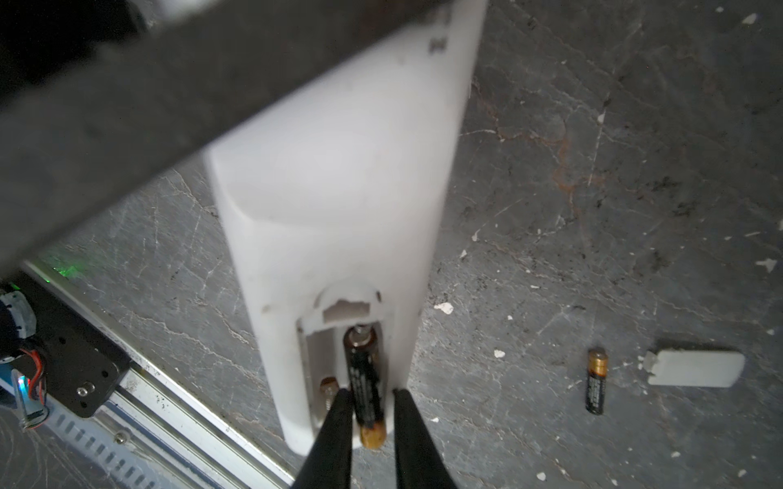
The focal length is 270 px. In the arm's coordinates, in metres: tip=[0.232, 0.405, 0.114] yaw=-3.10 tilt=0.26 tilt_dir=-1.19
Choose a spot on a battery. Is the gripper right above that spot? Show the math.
Battery: at (596, 355)
Where the gripper would land: (384, 286)
Error right in the image ≈ 0.146 m
Error up in the image ≈ -0.040 m
Image right, in the arm's axes = (cos(yaw), sin(yaw)) = (cos(-3.10), sin(-3.10)) = (-0.999, -0.042)
Image up, in the arm's axes = (-sin(yaw), cos(yaw)) = (0.042, -0.999)
Move = error right × image right + error up × image up = 0.146 × (-0.999, -0.042) + (-0.040) × (0.042, -0.999) = (-0.148, 0.034) m
New position = tip + move = (0.232, 0.405) + (-0.148, 0.034) = (0.084, 0.439) m
Length of the move = √((-0.148)² + 0.034²) = 0.152 m
Lined up (within 0.02 m)? 0.152 ≥ 0.02, so no
